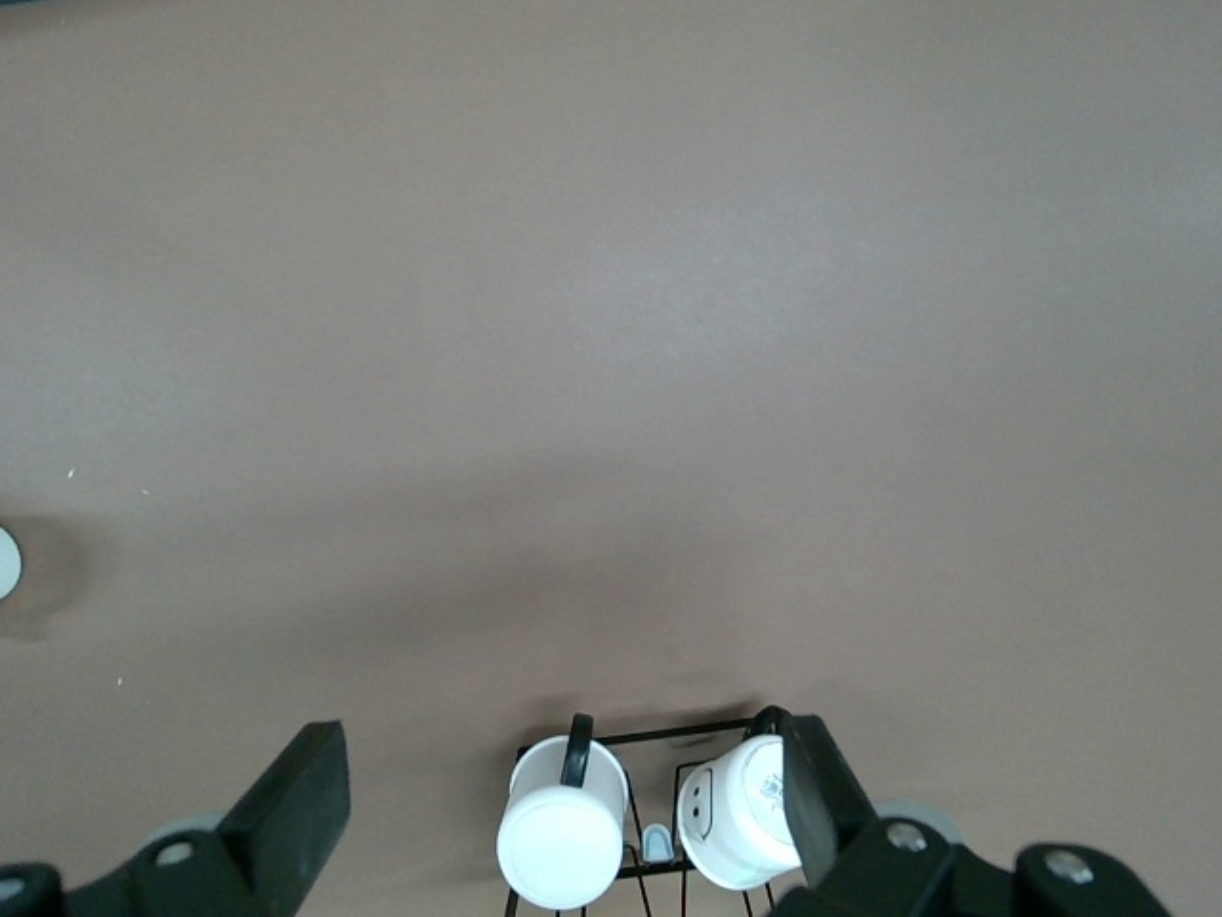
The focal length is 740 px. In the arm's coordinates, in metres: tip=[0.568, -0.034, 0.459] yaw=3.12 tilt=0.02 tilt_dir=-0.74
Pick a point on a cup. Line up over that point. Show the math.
Cup: at (562, 826)
Spot straight below the gripper: (605, 475)
Error right in the picture ≈ -0.030 m
Error up in the picture ≈ -0.219 m
Picture right, in the arm's axes = (cos(yaw), sin(yaw)) = (cos(3.12), sin(3.12)) = (-1.000, 0.022)
Picture up, in the arm's axes = (-sin(yaw), cos(yaw)) = (-0.022, -1.000)
Move = error right · picture right + error up · picture up = -0.030 · (-1.000, 0.022) + (-0.219) · (-0.022, -1.000) = (0.035, 0.218) m
Goal = tip + move = (0.568, -0.034) + (0.035, 0.218) = (0.603, 0.184) m
Length of the move = √(0.035² + 0.218²) = 0.221 m
Lined up before the move (within 0.02 m)? 0.221 ≥ 0.02, so no
